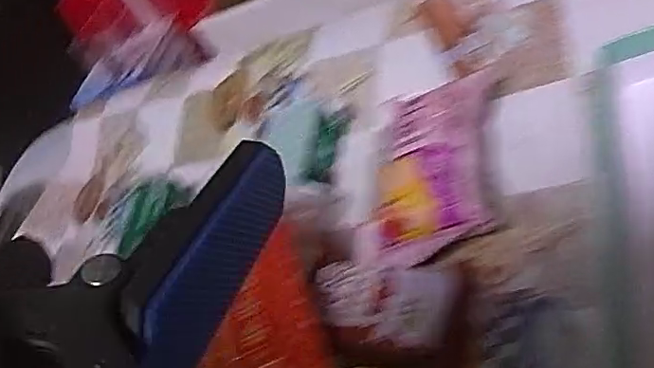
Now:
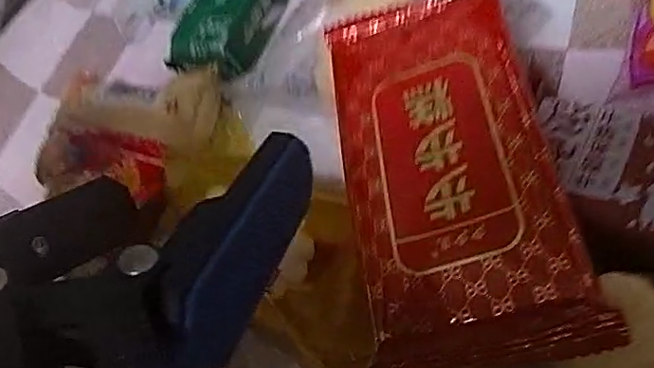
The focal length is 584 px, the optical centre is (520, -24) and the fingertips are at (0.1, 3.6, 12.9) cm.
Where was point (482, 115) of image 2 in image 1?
[271, 284]
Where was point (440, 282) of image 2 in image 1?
out of view
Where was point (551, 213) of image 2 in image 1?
[302, 336]
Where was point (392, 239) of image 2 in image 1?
[230, 359]
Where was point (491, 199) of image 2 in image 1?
[275, 332]
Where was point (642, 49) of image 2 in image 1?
[382, 222]
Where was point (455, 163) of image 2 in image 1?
[257, 313]
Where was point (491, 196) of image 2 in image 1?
[275, 331]
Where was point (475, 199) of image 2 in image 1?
[267, 333]
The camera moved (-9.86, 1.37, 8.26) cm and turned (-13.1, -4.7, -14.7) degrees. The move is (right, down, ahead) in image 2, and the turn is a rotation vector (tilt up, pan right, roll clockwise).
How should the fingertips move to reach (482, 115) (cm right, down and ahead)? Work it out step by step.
Match in image 1: (271, 284)
Lens distortion: too large to triangulate
Depth ≈ 14.8 cm
Right of the camera = (x - centre x) · depth / focal length = (482 - 520) · 14.8 / 584 = -1.0 cm
Down from the camera = (y - centre y) · depth / focal length = (115 - (-24)) · 14.8 / 584 = 3.5 cm
From the fingertips = (right, down, depth) - fingertips = (-1.0, 3.5, 14.8) - (0.1, 3.6, 12.9) = (-1.1, -0.1, 1.9) cm
Between the fingers? no
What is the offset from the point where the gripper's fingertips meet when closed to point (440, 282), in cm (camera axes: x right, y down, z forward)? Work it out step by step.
Match in image 1: out of view, so can't triangulate
Depth ≈ 11.7 cm
Right of the camera ≈ -1.8 cm
Down from the camera ≈ 6.8 cm
From the fingertips = (right, down, depth) - fingertips = (-1.8, 6.8, 11.7) - (0.1, 3.6, 12.9) = (-1.9, 3.2, -1.2) cm
Between the fingers? no
